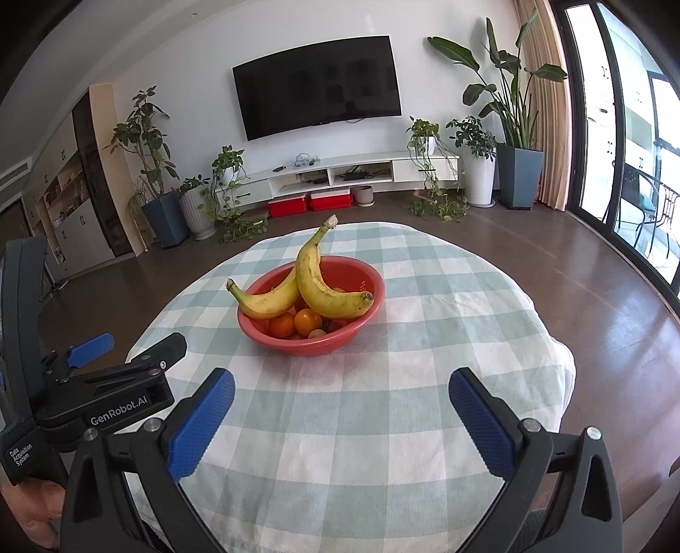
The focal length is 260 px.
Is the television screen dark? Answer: Yes, it's dark.
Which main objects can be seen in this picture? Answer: There are bananas and other fruit in a bowl, a covered table, a television, a white cabinet, potted plants, a curtain, glass doors and black gripper parts.
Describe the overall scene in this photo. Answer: A bowl of fruit sits on a table covered with a checked cloth in a bright living room. Behind it are a wall-mounted television, a low white cabinet and several potted plants, with glass doors on the right. Black gripper parts with blue pads show in the foreground.
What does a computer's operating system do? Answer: It manages the computer's hardware and lets other programs run on it.
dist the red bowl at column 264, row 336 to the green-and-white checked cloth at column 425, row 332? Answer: roughly 0.20 m
